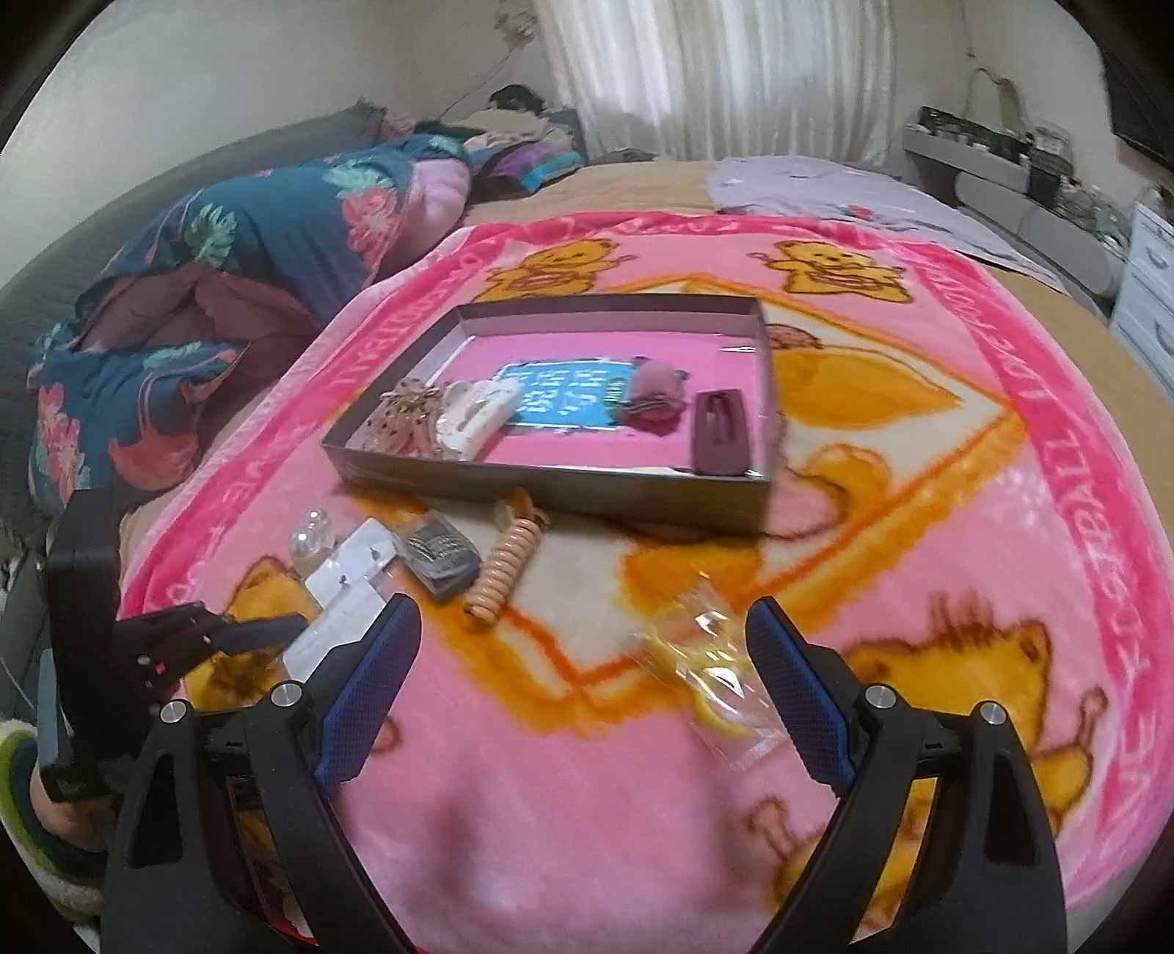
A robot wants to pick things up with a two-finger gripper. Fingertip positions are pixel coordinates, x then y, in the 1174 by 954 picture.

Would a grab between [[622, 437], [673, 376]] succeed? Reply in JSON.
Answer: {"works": true}

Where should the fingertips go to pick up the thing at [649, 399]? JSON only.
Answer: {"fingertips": [[605, 393], [713, 420]]}

